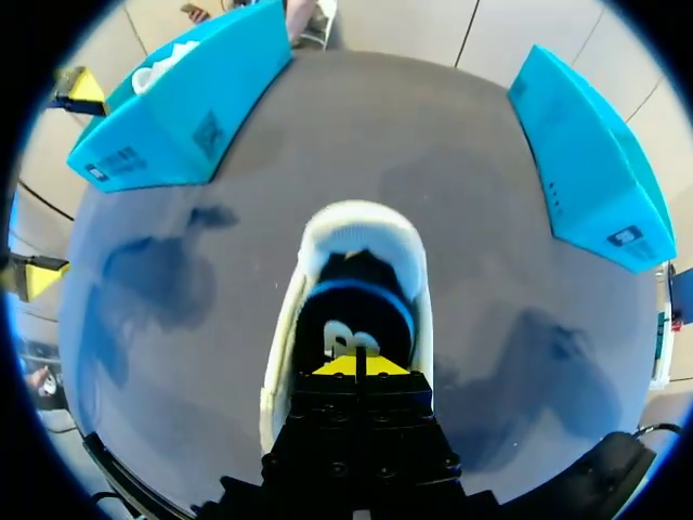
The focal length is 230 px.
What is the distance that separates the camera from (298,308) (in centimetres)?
10.3

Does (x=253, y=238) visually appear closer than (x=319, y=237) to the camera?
No

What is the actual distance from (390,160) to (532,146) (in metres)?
0.235

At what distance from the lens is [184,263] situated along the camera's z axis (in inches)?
7.23

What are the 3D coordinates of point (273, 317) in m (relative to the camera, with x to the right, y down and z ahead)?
(-0.074, 0.043, 0.177)

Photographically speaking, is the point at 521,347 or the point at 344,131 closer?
the point at 521,347

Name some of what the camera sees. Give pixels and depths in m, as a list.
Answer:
- shoe (289, 324): 0.100 m
- insole (357, 303): 0.089 m

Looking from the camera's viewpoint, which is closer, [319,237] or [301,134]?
[319,237]

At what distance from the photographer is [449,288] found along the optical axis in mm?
187

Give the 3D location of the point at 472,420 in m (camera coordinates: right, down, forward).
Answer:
(0.103, 0.145, 0.159)

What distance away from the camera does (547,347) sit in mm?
176

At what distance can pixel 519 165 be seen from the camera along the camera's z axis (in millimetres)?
227

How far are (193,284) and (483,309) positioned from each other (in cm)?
27.7

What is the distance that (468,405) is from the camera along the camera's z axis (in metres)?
0.163

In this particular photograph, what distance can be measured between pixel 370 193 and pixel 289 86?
234 millimetres

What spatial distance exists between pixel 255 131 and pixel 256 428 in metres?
0.323

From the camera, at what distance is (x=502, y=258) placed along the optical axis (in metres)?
0.196

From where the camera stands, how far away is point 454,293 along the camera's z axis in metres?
0.187
